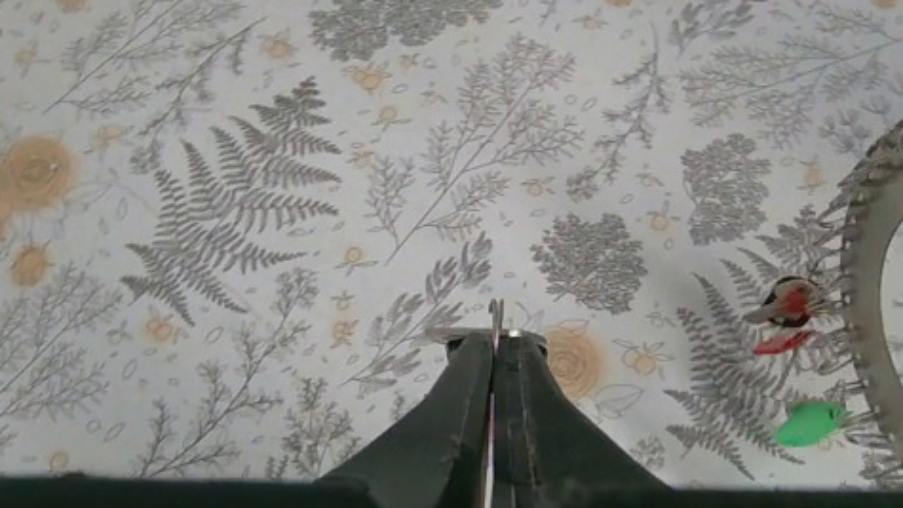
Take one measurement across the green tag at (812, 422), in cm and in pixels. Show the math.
Actual size ≈ 3.1 cm
Edges: (782, 425), (841, 421)
Size in pixels = √((841 − 782)² + (425 − 421)²) = 59 px
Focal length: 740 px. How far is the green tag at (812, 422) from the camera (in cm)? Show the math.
Distance from the camera = focal length × actual size ÷ size in pixels = 740 × 3.1 ÷ 59 = 38.9 cm
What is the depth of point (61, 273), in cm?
39.2
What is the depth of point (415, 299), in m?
0.396
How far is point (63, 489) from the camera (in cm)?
3.4
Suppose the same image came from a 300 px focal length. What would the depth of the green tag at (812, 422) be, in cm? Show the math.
Distance from the camera = focal length × actual size ÷ size in pixels = 300 × 3.1 ÷ 59 = 15.8 cm
